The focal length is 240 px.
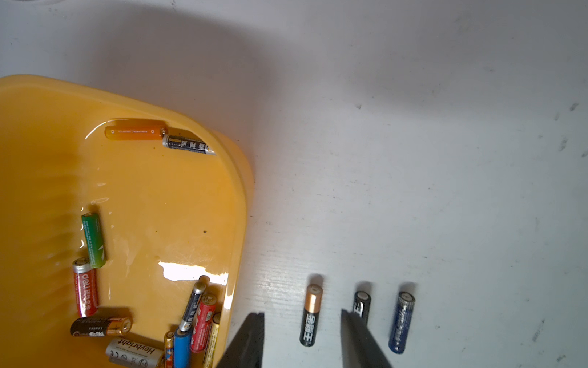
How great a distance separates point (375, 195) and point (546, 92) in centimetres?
13.4

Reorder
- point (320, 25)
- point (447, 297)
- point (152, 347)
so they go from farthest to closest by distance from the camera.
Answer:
point (152, 347) > point (447, 297) > point (320, 25)

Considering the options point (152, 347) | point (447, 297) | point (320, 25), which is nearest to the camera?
point (320, 25)

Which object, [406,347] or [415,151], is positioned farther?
[406,347]

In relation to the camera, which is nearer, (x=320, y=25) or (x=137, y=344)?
(x=320, y=25)

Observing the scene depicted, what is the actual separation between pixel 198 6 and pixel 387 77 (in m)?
0.142

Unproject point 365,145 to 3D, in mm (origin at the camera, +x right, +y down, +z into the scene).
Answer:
(54, -27, 184)

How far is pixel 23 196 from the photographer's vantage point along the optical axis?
0.168 meters

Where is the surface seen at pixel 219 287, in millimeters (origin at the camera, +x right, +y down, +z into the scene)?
(-64, 84, 212)

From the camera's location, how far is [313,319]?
0.201 metres

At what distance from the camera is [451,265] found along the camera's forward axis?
0.197 meters

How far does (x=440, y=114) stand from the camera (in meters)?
0.177

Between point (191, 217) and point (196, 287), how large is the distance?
5.6cm

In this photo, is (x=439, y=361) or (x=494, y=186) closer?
(x=494, y=186)

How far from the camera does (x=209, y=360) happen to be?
8.55 inches

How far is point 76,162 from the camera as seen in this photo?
195 mm

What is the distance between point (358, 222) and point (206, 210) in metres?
0.123

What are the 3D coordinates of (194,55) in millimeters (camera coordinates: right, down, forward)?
(-72, -87, 180)

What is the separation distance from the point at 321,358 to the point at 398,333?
0.073m

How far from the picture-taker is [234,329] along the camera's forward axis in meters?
0.222

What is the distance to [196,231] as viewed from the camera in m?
0.203

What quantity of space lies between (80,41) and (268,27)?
0.139m

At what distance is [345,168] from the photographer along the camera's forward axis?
0.618 ft
